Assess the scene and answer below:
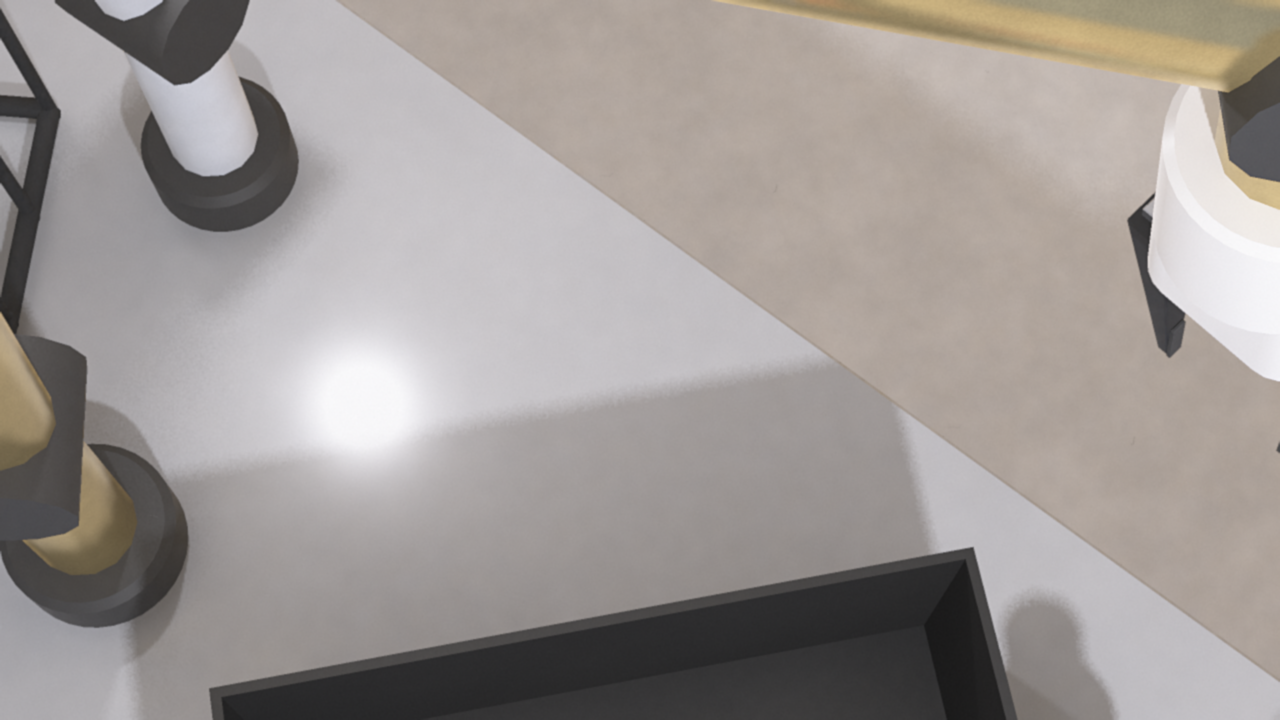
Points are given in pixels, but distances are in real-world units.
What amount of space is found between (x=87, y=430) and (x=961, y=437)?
0.862 meters

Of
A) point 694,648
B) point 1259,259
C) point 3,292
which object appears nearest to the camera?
point 1259,259

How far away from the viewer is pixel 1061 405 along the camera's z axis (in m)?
1.625

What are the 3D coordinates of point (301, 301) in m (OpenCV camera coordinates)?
(-0.160, -0.028, 0.946)

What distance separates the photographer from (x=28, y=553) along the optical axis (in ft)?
2.845

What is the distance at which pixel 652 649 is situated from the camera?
0.829 m

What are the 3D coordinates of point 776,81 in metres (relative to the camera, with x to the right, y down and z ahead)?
(0.118, -0.240, 1.726)

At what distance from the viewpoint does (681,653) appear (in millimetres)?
848

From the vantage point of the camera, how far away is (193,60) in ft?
2.673

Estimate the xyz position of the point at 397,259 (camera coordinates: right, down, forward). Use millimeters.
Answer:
(-116, -48, 954)

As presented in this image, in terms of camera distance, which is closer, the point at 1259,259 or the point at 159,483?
the point at 1259,259

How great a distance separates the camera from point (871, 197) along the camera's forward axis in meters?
1.688

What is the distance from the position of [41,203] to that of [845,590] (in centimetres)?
43.4

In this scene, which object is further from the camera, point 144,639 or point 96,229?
point 96,229

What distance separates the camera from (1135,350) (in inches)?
64.65

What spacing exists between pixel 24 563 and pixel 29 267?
15.5 centimetres

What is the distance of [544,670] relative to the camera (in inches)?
32.59

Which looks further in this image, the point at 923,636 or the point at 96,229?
the point at 96,229

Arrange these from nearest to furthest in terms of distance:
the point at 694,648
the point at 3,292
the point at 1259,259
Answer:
the point at 1259,259 < the point at 694,648 < the point at 3,292

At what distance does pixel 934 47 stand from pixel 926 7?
1.327 m

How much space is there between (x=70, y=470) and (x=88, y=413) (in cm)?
18.6

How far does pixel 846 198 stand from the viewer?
168.8 cm

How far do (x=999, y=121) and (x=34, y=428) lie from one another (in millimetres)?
1149
